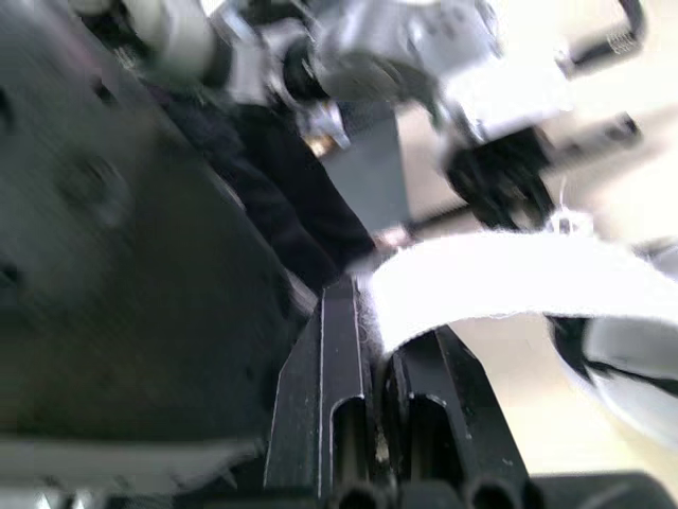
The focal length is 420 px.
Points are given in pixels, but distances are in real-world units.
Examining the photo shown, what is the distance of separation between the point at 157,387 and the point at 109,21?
0.712 ft

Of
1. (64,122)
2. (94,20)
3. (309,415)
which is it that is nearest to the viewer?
(309,415)

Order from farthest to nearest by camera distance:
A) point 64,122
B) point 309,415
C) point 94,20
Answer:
point 94,20 > point 64,122 > point 309,415

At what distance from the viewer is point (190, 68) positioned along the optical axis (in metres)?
0.302

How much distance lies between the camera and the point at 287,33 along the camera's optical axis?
0.328m

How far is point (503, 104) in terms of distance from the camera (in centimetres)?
21.0

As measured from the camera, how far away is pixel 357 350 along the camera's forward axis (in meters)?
0.068

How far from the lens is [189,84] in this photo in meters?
0.316

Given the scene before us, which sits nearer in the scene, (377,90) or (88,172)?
(88,172)

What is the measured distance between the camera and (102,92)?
189 millimetres

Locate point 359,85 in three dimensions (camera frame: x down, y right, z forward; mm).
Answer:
(-125, 13, 302)

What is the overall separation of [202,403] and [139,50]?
228mm

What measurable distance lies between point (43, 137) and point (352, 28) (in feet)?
0.648

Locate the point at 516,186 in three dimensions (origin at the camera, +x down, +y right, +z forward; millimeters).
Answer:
(-42, 105, 249)

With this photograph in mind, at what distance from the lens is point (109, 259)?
0.180 meters

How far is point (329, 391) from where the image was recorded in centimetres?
6.3

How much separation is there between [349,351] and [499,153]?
21.5 centimetres

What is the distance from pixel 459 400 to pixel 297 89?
1.064 feet

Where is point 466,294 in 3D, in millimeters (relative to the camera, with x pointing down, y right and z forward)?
(6, 21, 69)

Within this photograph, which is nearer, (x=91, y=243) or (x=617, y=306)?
(x=617, y=306)

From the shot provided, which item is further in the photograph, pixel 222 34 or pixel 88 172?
pixel 222 34

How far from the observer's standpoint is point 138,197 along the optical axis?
0.196 metres
